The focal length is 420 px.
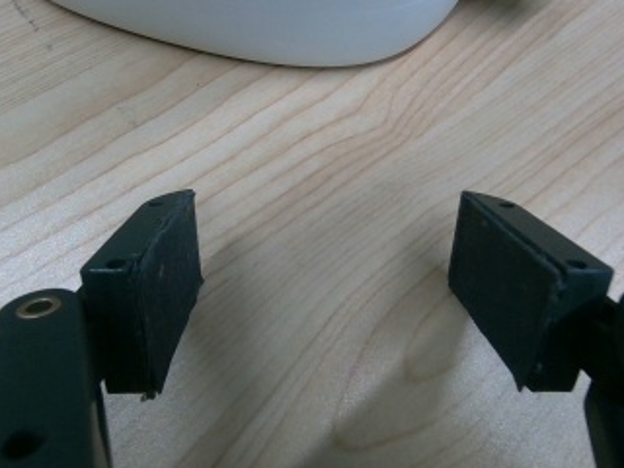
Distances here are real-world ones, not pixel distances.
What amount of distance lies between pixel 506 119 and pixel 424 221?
0.153 feet

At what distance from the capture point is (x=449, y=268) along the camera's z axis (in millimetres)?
108

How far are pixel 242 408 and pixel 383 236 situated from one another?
2.16 inches

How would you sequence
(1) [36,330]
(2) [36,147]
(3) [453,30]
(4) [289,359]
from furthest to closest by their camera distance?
(3) [453,30] → (2) [36,147] → (4) [289,359] → (1) [36,330]

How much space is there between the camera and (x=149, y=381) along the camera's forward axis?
0.070 metres

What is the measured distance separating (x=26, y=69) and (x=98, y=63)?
2.3 centimetres

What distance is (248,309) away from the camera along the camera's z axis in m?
0.103

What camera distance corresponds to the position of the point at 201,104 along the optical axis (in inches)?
5.11

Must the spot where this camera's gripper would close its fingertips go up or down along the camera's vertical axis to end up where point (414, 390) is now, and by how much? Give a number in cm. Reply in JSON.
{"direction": "down", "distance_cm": 3.3}

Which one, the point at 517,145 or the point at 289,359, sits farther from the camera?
the point at 517,145

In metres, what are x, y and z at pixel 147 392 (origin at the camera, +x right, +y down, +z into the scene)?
(-0.028, 0.027, 0.071)

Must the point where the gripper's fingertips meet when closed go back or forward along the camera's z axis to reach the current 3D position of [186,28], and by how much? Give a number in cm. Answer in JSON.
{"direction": "forward", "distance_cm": 1.9}

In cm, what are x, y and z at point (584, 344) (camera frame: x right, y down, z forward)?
(4.1, 1.7, 6.5)

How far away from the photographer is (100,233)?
10.9cm

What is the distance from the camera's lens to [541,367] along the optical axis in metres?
0.068

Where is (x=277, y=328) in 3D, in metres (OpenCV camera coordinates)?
(-0.008, 0.023, 0.101)

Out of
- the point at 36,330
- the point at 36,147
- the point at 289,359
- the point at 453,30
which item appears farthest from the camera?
the point at 453,30

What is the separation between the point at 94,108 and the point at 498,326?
0.125 meters

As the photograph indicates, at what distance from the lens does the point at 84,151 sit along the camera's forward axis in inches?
4.75

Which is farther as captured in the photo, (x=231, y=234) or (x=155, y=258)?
(x=231, y=234)

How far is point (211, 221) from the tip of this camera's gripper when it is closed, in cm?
3.4

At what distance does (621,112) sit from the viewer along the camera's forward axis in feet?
0.445

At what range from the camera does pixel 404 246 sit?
0.367 feet

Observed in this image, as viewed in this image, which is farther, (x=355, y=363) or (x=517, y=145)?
(x=517, y=145)

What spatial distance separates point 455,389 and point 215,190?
7.9cm

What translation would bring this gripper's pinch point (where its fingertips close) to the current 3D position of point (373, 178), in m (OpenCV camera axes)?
(0.011, -0.018, 0.009)
